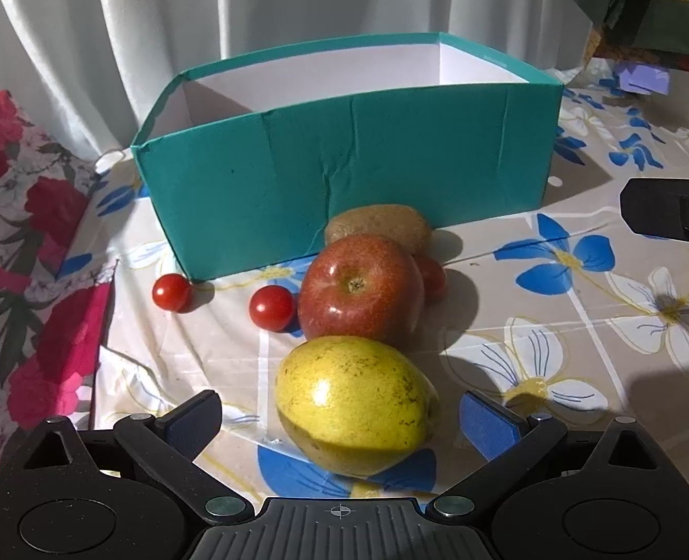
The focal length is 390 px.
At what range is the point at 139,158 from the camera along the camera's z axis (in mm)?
190

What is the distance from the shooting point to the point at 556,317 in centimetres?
21.5

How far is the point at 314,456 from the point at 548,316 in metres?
0.165

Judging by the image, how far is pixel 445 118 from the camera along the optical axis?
218 mm

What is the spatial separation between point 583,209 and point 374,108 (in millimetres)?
213

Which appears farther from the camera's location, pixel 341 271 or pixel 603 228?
pixel 603 228

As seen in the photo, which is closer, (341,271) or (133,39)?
(341,271)

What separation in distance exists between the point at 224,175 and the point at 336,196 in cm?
7.0

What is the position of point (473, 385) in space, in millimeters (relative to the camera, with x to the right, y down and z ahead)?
(68, 54, 190)

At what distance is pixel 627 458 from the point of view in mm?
67

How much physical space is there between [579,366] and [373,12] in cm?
51.8

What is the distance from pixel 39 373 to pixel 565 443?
30.8 cm

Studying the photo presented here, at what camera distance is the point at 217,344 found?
22.2 cm

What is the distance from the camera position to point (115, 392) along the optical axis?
198mm

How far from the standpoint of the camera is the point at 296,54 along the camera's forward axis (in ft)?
1.139

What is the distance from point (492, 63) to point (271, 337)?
0.302m

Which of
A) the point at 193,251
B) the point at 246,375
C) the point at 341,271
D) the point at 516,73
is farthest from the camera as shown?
the point at 516,73

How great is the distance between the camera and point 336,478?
6.35 inches

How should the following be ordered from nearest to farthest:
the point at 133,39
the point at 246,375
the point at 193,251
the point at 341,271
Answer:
the point at 341,271 < the point at 246,375 < the point at 193,251 < the point at 133,39

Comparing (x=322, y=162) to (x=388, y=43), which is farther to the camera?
(x=388, y=43)

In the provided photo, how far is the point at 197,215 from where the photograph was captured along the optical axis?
223mm

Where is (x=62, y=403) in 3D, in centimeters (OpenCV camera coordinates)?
(-18.2, 7.7, 19.2)

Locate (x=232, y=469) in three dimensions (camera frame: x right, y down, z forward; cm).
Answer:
(-5.4, 9.1, 16.6)
